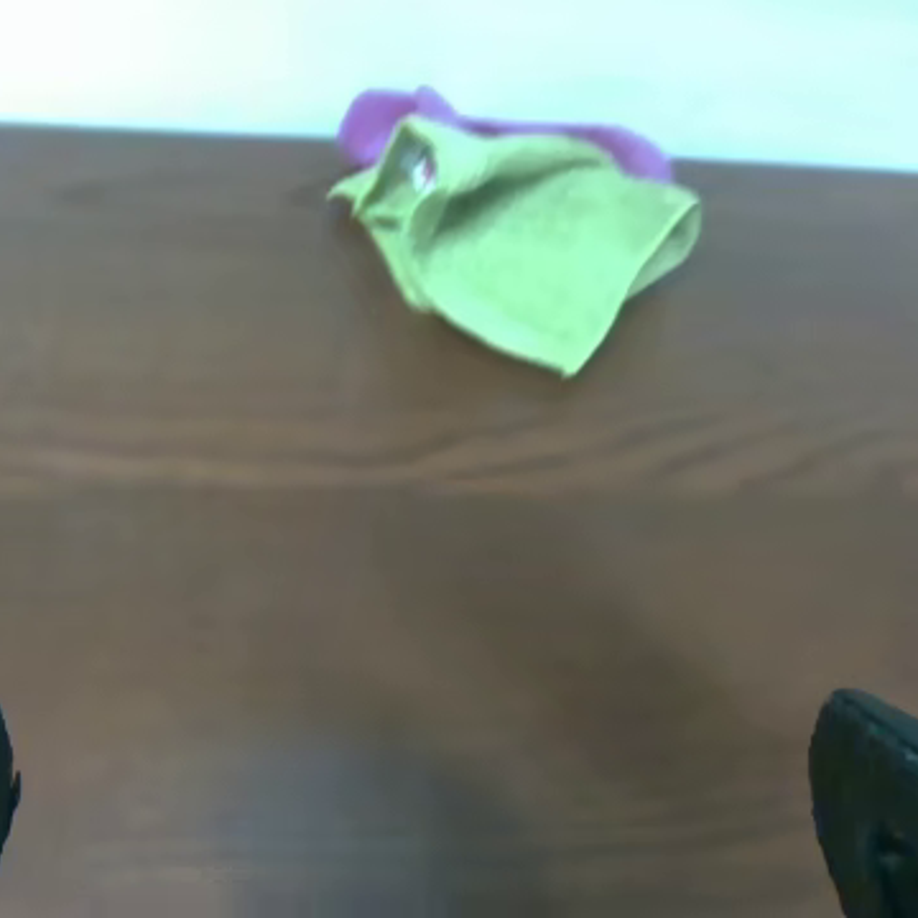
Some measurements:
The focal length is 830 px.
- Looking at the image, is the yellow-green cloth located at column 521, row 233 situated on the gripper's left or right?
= right
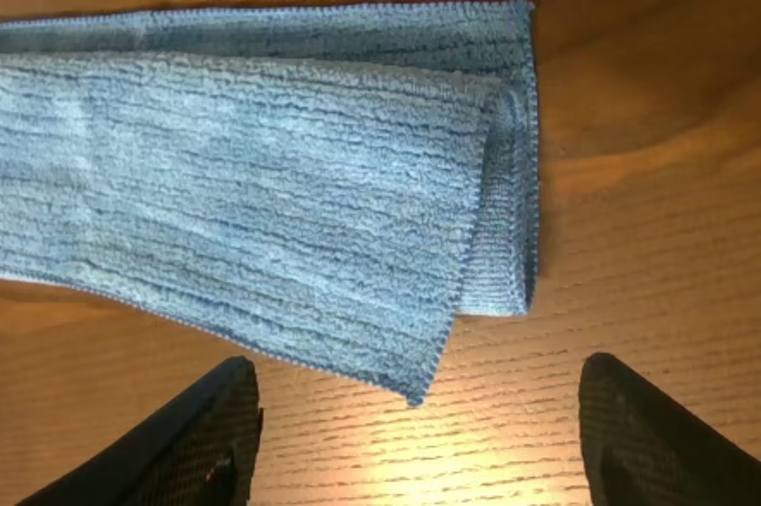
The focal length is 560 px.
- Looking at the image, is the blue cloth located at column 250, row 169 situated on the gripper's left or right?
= left
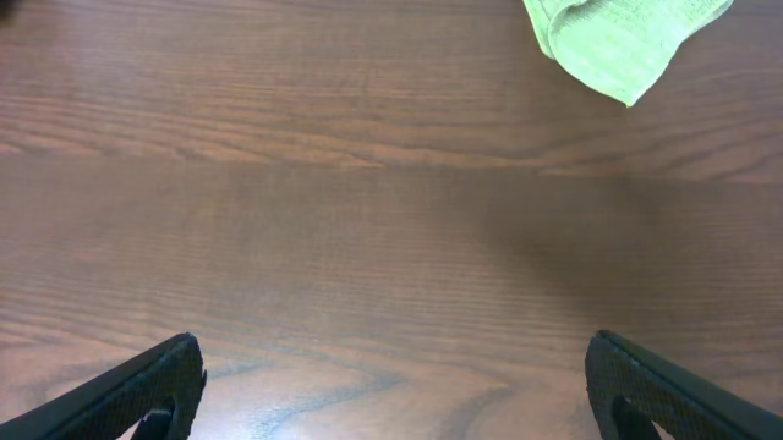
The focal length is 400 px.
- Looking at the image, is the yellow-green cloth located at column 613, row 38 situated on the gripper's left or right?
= right
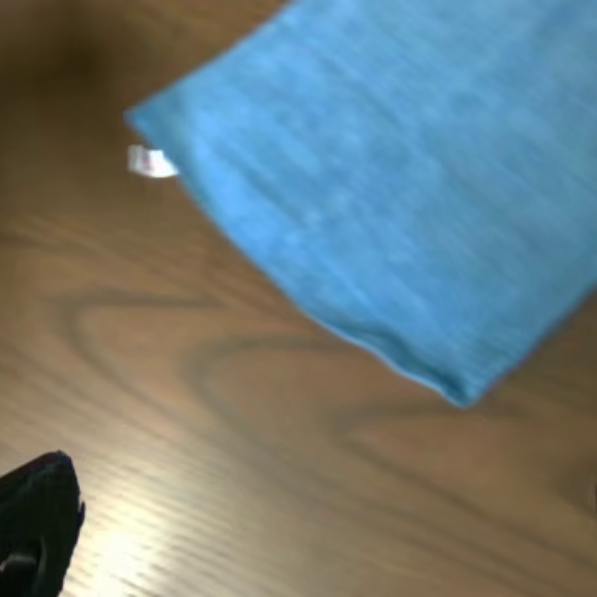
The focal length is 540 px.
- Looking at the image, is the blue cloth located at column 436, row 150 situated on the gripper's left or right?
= right
